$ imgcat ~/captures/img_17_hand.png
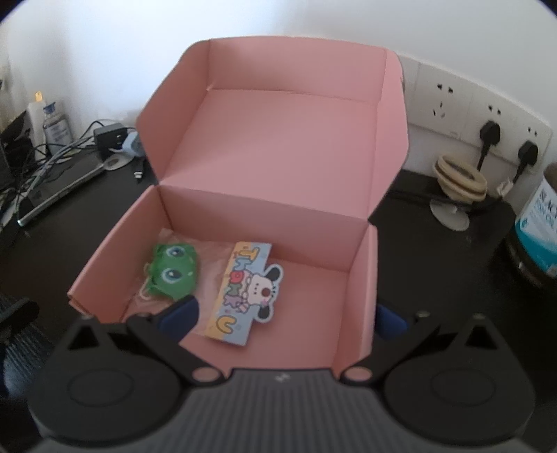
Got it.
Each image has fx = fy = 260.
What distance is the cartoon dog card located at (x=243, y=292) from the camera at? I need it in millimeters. about 184 mm
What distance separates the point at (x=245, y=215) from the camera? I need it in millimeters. about 196 mm
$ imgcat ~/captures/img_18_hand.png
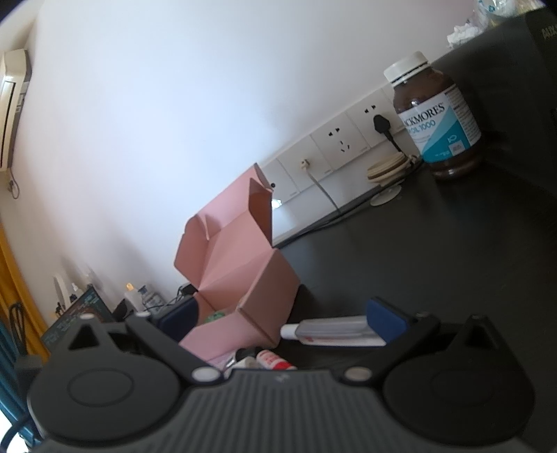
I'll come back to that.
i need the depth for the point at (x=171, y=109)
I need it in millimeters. about 539 mm
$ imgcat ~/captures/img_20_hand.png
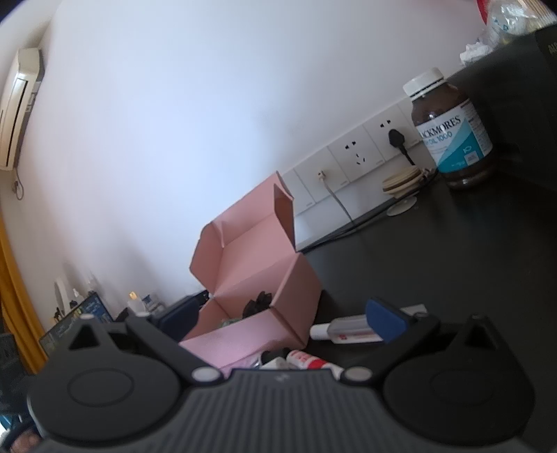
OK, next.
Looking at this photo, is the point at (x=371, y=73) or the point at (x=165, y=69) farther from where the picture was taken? the point at (x=165, y=69)
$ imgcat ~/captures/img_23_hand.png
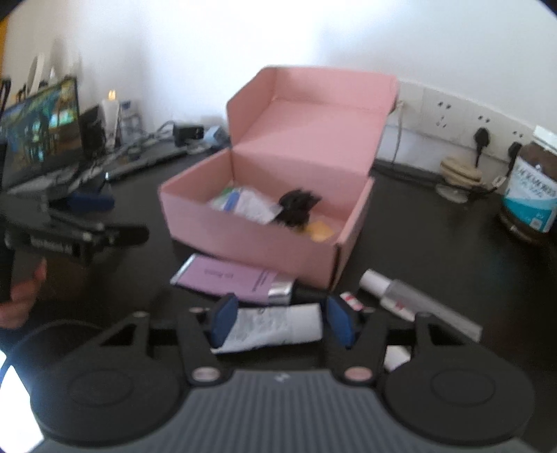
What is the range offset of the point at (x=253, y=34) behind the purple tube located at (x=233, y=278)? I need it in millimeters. about 208 mm
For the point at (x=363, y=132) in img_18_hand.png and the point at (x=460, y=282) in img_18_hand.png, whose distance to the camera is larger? the point at (x=363, y=132) in img_18_hand.png
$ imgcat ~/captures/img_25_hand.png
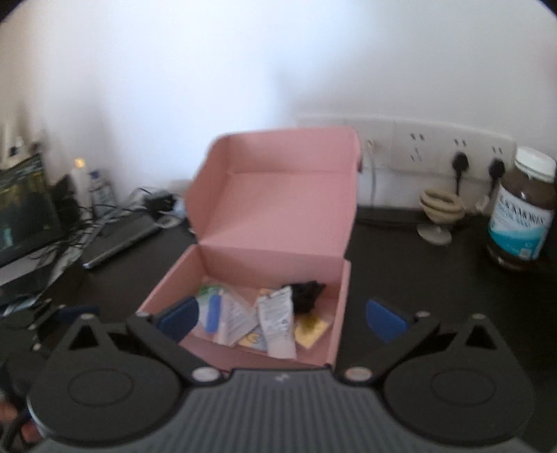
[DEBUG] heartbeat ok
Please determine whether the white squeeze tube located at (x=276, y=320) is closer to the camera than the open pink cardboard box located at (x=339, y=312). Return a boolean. false
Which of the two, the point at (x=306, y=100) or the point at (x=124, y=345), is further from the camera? the point at (x=306, y=100)
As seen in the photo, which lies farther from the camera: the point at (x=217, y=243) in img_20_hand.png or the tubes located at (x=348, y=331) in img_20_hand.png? the point at (x=217, y=243) in img_20_hand.png
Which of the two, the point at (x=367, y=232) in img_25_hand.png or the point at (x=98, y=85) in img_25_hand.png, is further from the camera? the point at (x=98, y=85) in img_25_hand.png
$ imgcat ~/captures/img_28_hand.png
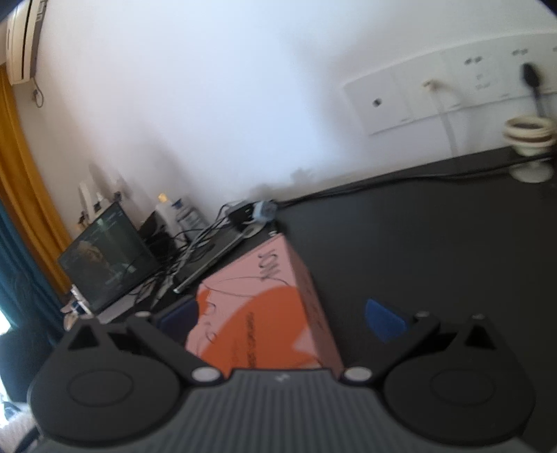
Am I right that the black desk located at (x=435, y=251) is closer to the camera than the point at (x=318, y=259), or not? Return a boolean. true
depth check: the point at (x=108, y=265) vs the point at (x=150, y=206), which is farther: the point at (x=150, y=206)
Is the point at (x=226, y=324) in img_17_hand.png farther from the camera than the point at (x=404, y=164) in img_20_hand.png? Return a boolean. false
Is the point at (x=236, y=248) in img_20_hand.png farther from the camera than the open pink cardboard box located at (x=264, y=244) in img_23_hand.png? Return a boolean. true
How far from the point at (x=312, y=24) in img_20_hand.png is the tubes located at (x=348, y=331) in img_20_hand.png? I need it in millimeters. about 568 mm
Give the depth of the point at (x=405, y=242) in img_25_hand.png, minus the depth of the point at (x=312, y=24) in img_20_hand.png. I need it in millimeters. -53 mm
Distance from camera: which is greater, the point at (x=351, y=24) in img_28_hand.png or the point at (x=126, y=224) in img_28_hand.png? the point at (x=126, y=224) in img_28_hand.png
